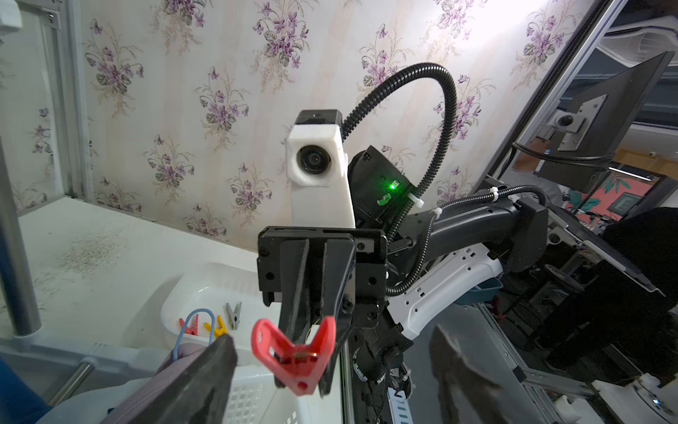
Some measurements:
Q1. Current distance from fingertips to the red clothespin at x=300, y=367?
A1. Approximately 0.7 inches

